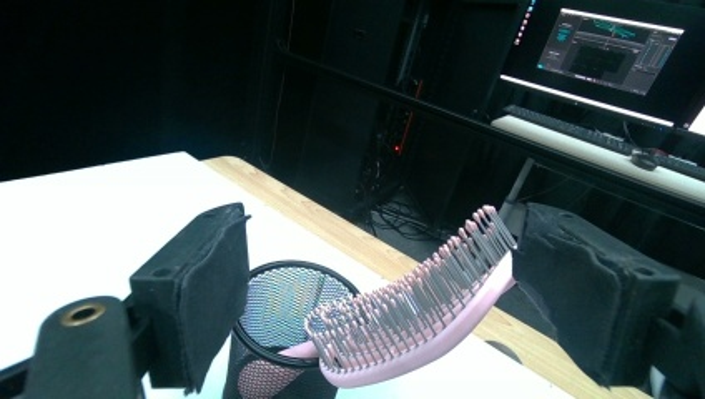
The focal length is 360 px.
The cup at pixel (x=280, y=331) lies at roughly 29.1 cm from the camera.
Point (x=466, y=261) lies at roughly 14.0 cm from the camera.
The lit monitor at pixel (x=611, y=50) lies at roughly 123.6 cm from the camera.
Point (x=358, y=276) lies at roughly 42.8 cm from the camera.
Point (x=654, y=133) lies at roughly 130.0 cm from the camera.
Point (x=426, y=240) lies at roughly 181.0 cm from the camera.
